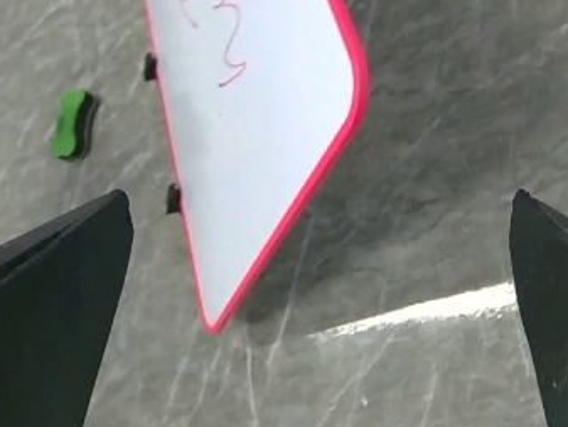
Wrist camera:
(1) The board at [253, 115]: how far in front of the fingers, along the direction the hand points?
A: 18.3 cm
B: 35.2 cm
Solution: A
(2) Checking alignment with the board: does the arm go left or right?
A: left
B: right
Solution: A
